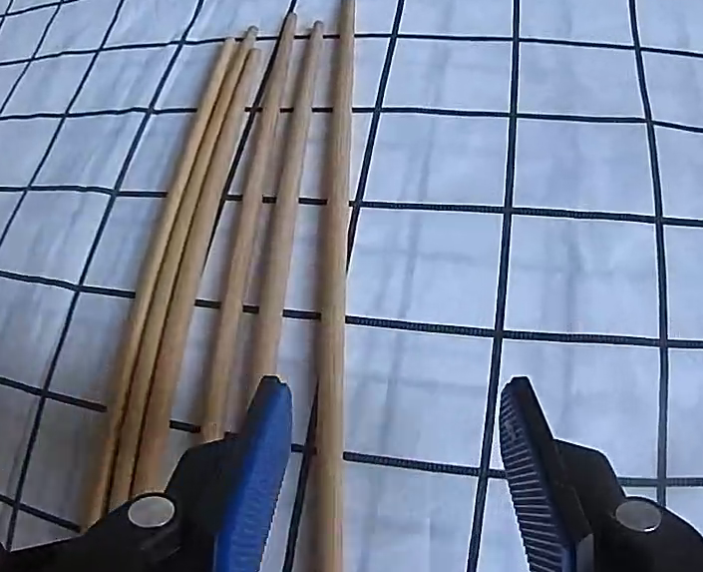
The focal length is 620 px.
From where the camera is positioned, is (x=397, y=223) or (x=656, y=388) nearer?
(x=656, y=388)

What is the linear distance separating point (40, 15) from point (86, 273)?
18.0 centimetres

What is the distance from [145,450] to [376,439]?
0.218 feet

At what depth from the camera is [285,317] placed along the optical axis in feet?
0.59

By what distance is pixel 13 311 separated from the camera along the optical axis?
201mm

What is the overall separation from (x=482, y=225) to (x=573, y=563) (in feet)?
0.41

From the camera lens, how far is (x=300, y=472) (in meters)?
0.16

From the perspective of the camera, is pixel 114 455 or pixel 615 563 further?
pixel 114 455

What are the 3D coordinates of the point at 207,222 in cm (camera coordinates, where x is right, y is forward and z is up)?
(-4.7, 19.7, 2.1)

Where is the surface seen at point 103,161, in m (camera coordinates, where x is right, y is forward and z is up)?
(-0.098, 0.224, 0.048)

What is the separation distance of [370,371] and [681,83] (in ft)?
0.49

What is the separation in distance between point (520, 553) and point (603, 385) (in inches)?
1.95

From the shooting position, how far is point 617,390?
15.1 cm

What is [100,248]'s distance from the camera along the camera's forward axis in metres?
0.21

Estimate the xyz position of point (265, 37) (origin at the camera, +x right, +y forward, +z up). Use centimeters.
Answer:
(-3.6, 23.7, 10.2)

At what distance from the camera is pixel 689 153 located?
17.6cm

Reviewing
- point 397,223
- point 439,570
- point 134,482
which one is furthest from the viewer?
point 397,223

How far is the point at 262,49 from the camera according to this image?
23.3cm

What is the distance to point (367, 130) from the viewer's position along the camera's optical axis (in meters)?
0.20

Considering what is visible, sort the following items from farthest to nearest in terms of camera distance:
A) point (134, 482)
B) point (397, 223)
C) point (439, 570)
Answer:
point (397, 223)
point (134, 482)
point (439, 570)

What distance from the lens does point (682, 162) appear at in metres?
0.17

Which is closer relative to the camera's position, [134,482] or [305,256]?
[134,482]

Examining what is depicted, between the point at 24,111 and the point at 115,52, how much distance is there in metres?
0.05
